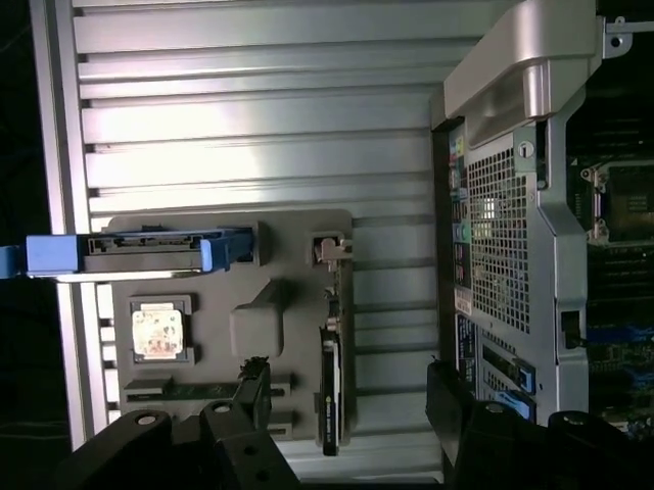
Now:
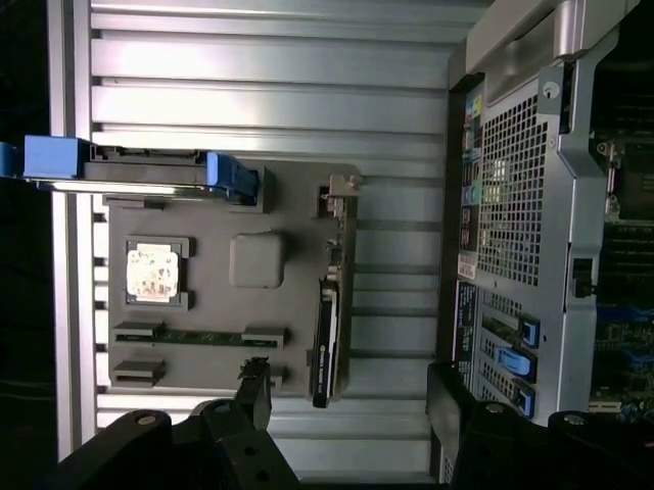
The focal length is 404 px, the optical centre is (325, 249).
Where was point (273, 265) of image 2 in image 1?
[272, 336]
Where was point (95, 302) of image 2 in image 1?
[104, 362]
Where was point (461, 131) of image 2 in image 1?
[447, 169]
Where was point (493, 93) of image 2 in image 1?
[473, 136]
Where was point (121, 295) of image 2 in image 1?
[128, 355]
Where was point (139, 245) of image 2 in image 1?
[143, 305]
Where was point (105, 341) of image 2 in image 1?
[117, 399]
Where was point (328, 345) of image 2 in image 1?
[333, 396]
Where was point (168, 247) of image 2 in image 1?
[170, 305]
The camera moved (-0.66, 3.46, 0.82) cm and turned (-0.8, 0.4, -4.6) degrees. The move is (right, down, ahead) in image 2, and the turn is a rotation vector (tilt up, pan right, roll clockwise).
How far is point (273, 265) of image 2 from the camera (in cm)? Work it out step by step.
Match in image 1: (272, 336)
Lens distortion: small
Without the rotation = (272, 336) rotated by (0.8, -0.4, 4.6) degrees = (263, 326)
Shift in y = 326 - 265 = 61 px
Pixels from centre = 326 - 249 = 77 px
Depth = (focal length × move down - pixels from centre × move ahead) / shift = (404 × 3.46 - 77 × 0.82) / 61 = (1397.84 - 63.14) / 61 = 1334.7 / 61 = 21.9 cm
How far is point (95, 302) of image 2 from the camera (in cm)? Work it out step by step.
Match in image 1: (104, 362)
Lens distortion: small
Without the rotation = (104, 362) rotated by (0.8, -0.4, 4.6) degrees = (93, 338)
Shift in y = 338 - 302 = 36 px
Pixels from centre = 338 - 249 = 89 px
Depth = (focal length × move down - pixels from centre × move ahead) / shift = (404 × 3.46 - 89 × 0.82) / 36 = (1397.84 - 72.98) / 36 = 1324.86 / 36 = 36.8 cm
